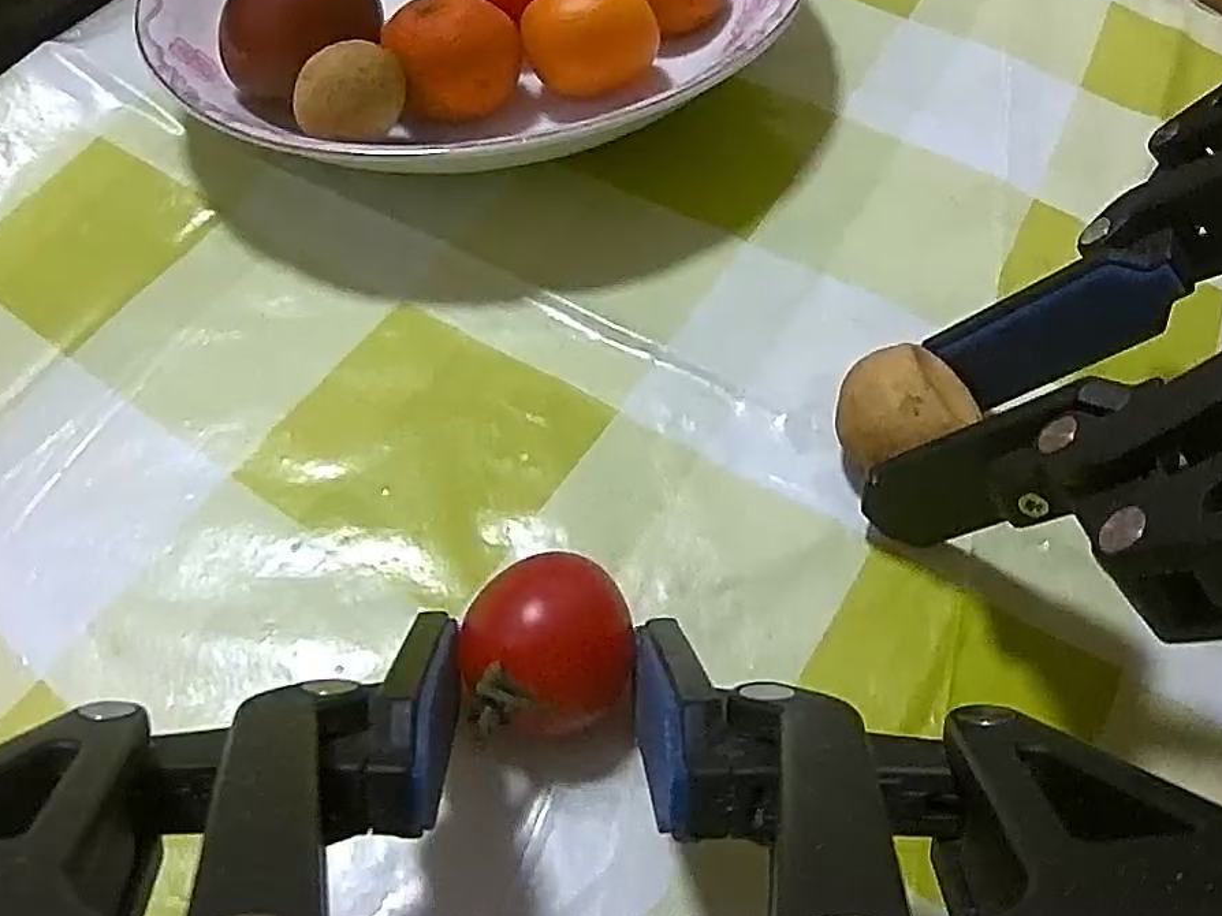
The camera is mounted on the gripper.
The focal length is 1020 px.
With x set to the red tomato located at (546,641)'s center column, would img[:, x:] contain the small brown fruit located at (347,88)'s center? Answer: No.
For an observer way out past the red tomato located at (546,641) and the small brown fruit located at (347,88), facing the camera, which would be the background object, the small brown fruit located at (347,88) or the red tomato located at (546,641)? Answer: The red tomato.
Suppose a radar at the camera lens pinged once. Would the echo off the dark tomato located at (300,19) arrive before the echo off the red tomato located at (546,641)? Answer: No.
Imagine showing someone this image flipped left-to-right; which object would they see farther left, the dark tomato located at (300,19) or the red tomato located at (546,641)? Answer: The red tomato.
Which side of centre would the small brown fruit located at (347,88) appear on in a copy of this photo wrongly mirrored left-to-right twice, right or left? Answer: Left.
